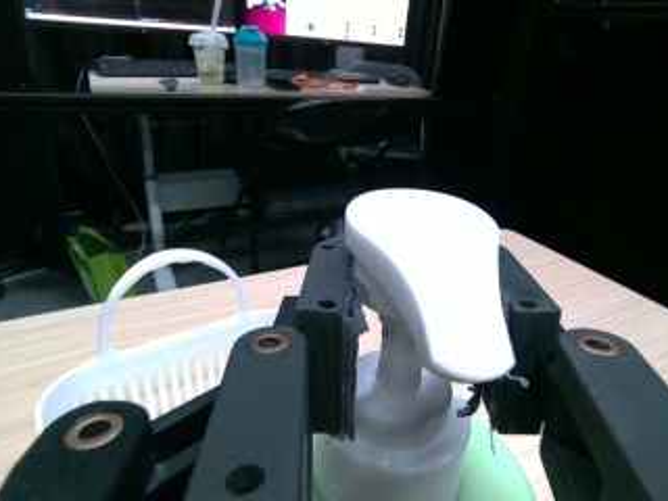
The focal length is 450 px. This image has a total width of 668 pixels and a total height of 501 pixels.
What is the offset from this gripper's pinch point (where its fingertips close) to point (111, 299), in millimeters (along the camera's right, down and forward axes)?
(-143, 20, 153)

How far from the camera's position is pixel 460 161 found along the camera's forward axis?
5.201 feet

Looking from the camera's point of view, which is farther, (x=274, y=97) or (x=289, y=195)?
(x=289, y=195)

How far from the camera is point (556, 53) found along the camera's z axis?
4.509 feet

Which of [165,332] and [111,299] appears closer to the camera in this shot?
[111,299]

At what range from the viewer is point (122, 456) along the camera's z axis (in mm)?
54

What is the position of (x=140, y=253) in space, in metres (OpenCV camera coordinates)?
(-0.777, 0.013, 1.891)

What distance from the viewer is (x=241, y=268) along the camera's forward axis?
1.882 metres

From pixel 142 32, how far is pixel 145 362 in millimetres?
1461

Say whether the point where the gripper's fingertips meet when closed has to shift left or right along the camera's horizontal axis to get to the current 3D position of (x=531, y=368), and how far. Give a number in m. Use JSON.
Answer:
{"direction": "right", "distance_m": 0.018}

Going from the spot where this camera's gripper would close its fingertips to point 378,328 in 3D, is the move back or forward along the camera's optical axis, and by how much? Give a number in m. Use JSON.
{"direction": "forward", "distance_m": 0.376}

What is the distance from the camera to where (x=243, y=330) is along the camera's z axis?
0.317 m

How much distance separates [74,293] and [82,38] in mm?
850

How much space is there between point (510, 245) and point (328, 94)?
31.38 inches

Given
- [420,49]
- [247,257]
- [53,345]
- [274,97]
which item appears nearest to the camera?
[53,345]

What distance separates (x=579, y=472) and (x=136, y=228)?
2.203m

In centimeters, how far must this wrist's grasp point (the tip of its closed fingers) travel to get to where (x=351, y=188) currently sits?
143.6

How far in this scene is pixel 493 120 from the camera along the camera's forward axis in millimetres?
1524

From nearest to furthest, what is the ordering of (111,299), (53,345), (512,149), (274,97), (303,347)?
(303,347)
(111,299)
(53,345)
(274,97)
(512,149)

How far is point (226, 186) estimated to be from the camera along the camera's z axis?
5.875 ft

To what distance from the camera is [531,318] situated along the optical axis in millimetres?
78

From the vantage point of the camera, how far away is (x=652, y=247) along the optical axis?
46.83 inches

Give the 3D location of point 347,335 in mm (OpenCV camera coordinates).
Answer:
(3, 15, 81)

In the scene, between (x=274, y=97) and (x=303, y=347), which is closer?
(x=303, y=347)

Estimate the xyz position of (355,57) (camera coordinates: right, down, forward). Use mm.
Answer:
(105, -901, 2109)

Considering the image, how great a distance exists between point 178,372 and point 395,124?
1212mm

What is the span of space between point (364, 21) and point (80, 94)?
105.0 centimetres
